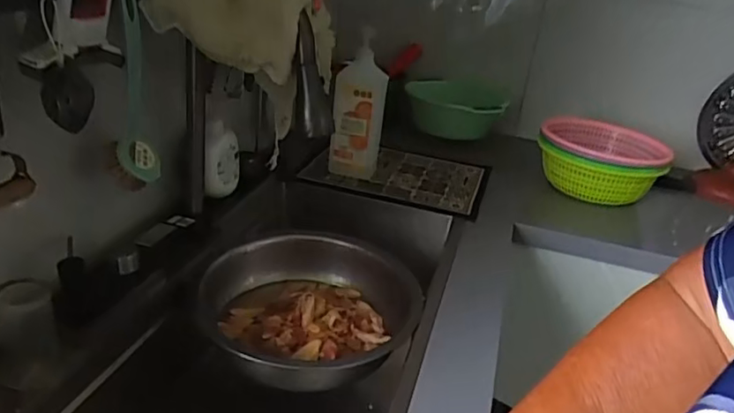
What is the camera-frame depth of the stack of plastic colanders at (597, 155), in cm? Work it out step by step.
Opposite edges: (537, 137), (669, 170)
Real span across the view ~ 29.6 cm
Span in the image = sqrt((669 - 537)**2 + (170 - 137)**2) = 136 px
Focal length ~ 590 px
Depth = focal length * real span / span in the image = 590 * 29.6 / 136 = 128.4 cm
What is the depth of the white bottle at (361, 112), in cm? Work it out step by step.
Opposite edges: (367, 45), (350, 177)
Real span across the view ~ 26.4 cm
Span in the image = sqrt((367 - 350)**2 + (177 - 45)**2) = 133 px
Depth = focal length * real span / span in the image = 590 * 26.4 / 133 = 117.1 cm
